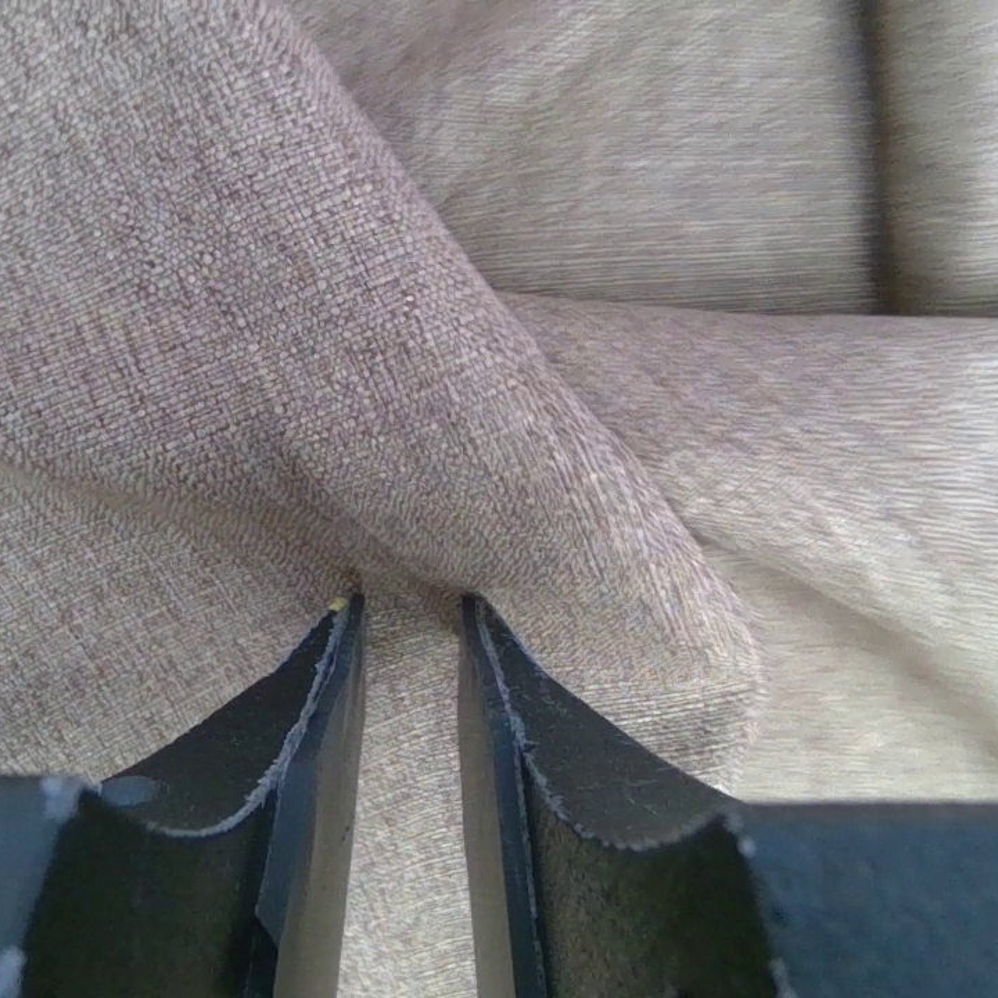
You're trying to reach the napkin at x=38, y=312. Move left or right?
Left.
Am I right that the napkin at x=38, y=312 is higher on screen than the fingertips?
Yep.
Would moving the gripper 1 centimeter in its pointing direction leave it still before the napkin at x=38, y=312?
Yep.
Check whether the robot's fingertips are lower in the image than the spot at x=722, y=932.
Nope.
